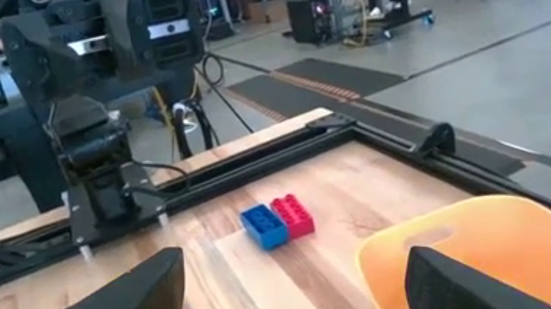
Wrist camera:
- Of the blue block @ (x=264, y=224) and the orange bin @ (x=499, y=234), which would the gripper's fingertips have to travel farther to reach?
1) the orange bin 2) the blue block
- 2
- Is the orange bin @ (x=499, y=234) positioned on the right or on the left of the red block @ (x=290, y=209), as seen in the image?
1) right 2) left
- 1
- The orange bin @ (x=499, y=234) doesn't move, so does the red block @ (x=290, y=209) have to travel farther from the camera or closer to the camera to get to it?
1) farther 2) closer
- 2
